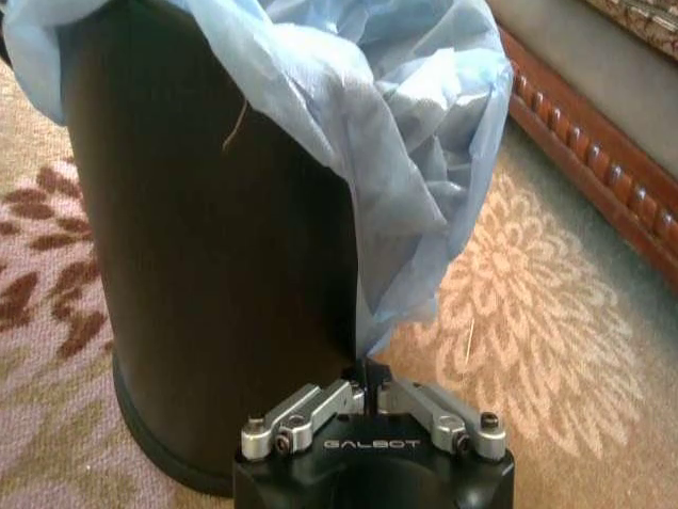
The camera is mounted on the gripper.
deeper of the bin wall at (210, 297) and the spot at (307, 223): The bin wall at (210, 297).
farther one between the spot at (142, 190) and the spot at (26, 260): The spot at (26, 260).
camera-nearest of the spot at (133, 479) and the spot at (182, 410): The spot at (182, 410).
distance from camera to the spot at (85, 406): 265 mm.
the spot at (403, 144) distance from lens: 123 mm.
